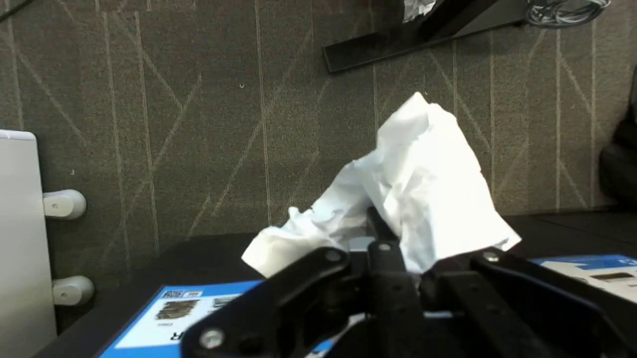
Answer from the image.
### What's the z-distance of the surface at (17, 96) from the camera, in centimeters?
93.5 centimeters.

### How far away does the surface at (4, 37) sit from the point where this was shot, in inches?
36.3 inches.

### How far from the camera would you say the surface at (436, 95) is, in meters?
1.024 meters.

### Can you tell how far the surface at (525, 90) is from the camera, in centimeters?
104.5 centimeters.

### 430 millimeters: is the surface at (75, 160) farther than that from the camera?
Yep.

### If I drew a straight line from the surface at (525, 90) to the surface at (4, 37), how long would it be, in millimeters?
1394 millimeters.

